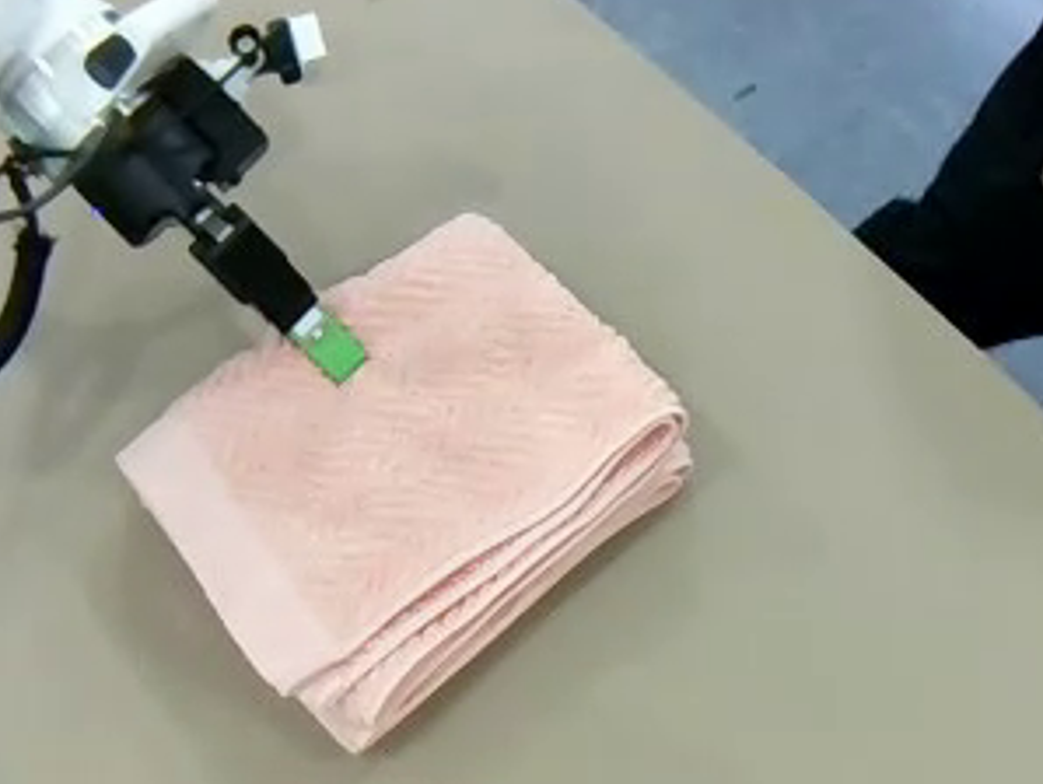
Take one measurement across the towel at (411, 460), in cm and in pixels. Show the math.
Actual size ≈ 24.5 cm
Edge pixels: (222, 617), (589, 313)
Apparent size = √((589 - 222)² + (617 - 313)²) = 477 px
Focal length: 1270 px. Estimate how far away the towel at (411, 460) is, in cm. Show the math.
Depth = focal length · actual size / apparent size = 1270 · 24.5 / 477 = 65.2 cm
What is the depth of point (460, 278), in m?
0.674
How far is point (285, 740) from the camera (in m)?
0.611
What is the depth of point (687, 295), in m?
0.736
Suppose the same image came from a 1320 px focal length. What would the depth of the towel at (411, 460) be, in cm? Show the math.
Depth = focal length · actual size / apparent size = 1320 · 24.5 / 477 = 67.8 cm
